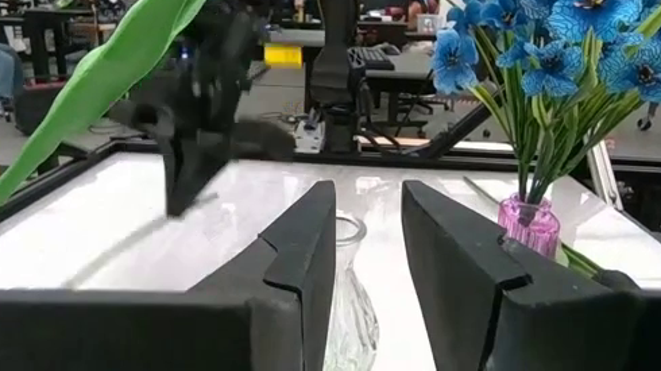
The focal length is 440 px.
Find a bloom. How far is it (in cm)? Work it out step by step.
Location: (455, 53)
Edges: (455, 31), (455, 92)
Size in the image = 92 - 31 = 61 px
Real size ≈ 3.6 cm
Depth = focal length · real size / size in the image = 440 · 3.6 / 61 = 26.0 cm
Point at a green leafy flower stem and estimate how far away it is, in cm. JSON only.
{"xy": [116, 65], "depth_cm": 14.7}
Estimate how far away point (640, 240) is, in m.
0.48
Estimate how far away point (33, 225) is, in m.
0.47
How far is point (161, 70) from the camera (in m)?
0.37
